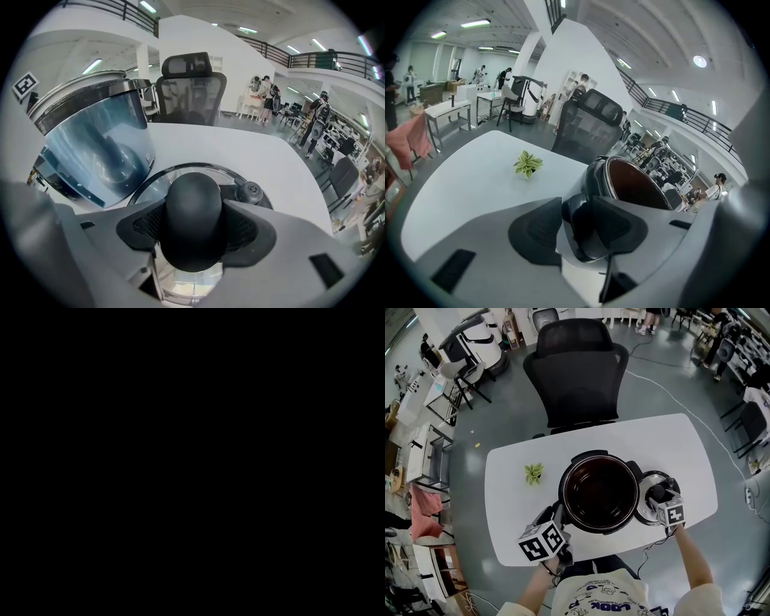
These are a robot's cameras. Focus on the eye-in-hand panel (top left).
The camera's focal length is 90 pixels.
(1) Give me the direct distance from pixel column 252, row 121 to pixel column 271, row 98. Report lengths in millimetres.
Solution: approx. 993 millimetres
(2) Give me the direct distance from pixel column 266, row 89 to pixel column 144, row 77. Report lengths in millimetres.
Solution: approx. 3758 millimetres
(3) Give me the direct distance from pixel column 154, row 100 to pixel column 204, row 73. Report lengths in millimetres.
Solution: approx. 2070 millimetres
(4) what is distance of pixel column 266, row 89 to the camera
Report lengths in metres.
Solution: approx. 2.074 metres
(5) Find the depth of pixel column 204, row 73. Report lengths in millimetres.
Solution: approx. 448 millimetres
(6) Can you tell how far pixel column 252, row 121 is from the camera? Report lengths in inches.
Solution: approx. 107.7 inches
